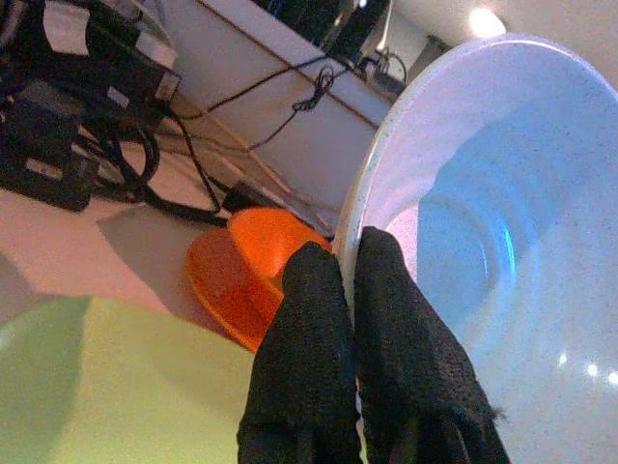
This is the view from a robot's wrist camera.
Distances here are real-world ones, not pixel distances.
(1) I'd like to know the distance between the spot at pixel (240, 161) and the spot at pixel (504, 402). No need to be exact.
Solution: 481 millimeters.
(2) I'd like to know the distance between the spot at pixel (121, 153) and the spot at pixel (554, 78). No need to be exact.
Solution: 407 millimeters.
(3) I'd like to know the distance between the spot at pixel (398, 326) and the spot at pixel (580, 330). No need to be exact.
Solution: 148 millimeters.
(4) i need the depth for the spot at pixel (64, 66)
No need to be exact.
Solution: 438 millimeters.
